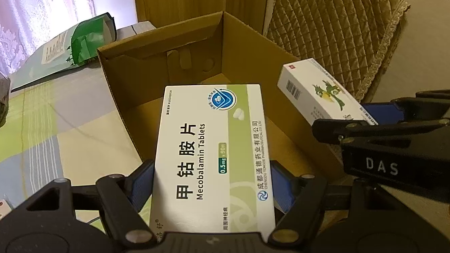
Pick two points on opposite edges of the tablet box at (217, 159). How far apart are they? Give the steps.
Actual span: about 6.7 cm
Opposite edges: (155, 157), (269, 162)
Span in pixels = sqrt((269 - 155)^2 + (162 - 157)^2) = 114 px
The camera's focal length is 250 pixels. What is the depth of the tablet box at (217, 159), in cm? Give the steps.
Distance = focal length * actual span / span in pixels = 250 * 6.7 / 114 = 14.7 cm
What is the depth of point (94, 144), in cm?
35.0
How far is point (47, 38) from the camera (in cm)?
115.8
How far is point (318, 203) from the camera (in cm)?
7.7
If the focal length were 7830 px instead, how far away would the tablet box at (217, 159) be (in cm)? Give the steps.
Distance = focal length * actual span / span in pixels = 7830 * 6.7 / 114 = 460.2 cm
